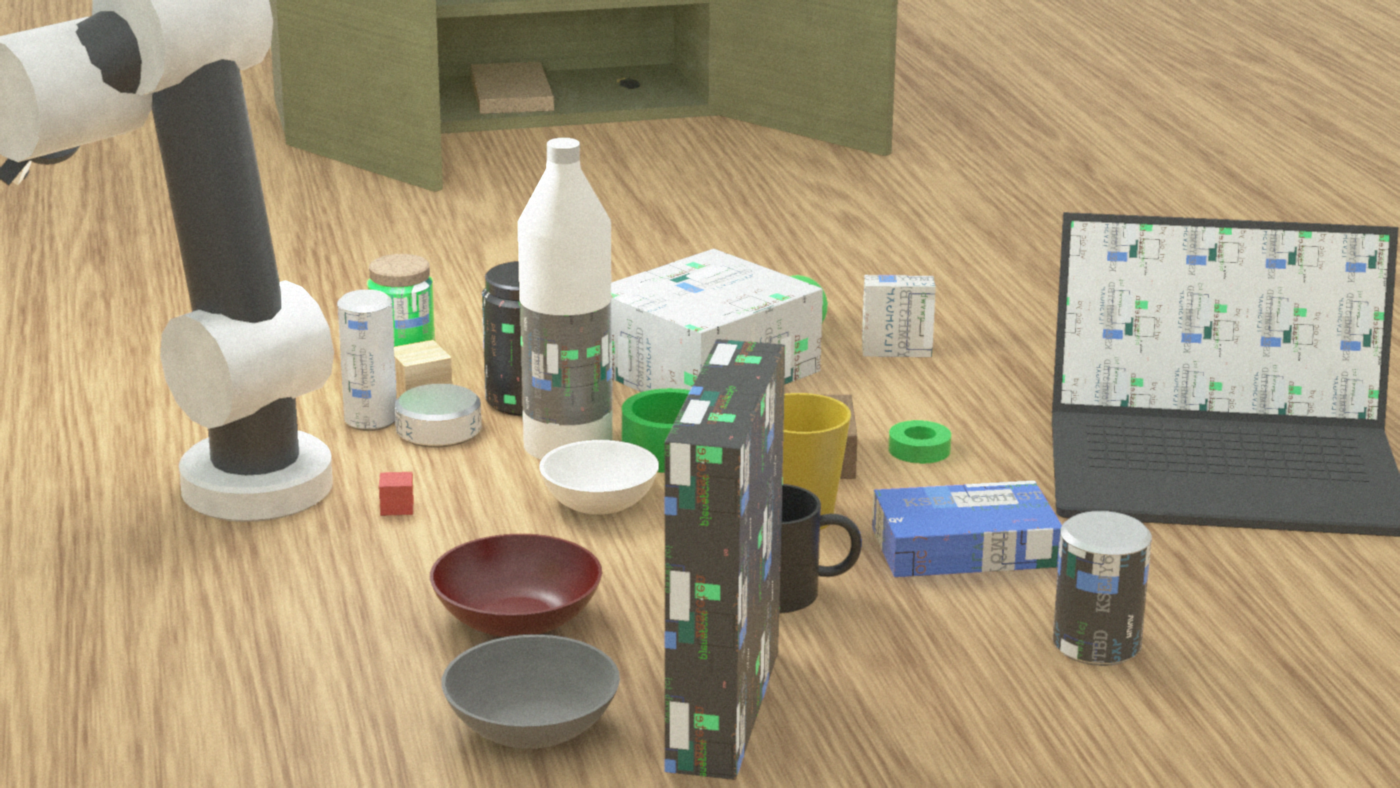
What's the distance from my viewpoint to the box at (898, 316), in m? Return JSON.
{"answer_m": 2.57}
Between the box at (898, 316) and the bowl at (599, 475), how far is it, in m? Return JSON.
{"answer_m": 0.44}
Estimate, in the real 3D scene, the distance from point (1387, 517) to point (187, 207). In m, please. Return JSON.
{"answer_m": 1.13}
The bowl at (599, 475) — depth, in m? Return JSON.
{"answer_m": 2.30}
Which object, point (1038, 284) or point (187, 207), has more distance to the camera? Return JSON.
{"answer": "point (1038, 284)"}
